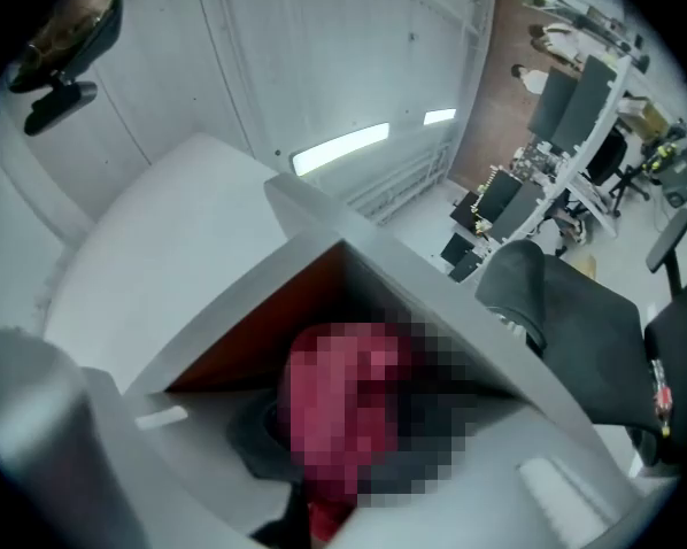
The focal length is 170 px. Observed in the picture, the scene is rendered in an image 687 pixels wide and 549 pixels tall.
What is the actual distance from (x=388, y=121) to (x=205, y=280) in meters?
3.017

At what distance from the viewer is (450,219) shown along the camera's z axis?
3623 mm

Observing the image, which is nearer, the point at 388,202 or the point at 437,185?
the point at 388,202

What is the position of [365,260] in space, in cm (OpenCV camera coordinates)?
(0.7, -0.4, 5.0)

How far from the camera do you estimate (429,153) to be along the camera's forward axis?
10.674 feet

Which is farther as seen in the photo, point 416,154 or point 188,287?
point 416,154

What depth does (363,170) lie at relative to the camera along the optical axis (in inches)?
95.92

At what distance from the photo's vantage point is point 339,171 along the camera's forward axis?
214.9 centimetres

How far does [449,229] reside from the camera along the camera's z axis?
11.500 ft

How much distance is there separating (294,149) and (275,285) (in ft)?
6.720

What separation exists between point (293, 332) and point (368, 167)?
9.675 ft

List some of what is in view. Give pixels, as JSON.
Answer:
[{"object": "red cloth", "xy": [324, 517]}]

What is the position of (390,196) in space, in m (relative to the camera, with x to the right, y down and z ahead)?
(1.008, -1.687, 3.515)

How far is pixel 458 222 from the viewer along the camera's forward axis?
3305 millimetres

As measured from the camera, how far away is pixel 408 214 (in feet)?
12.457

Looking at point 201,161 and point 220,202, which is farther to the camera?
point 201,161

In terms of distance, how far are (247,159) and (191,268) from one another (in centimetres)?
33.7

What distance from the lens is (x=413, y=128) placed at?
2.402 m
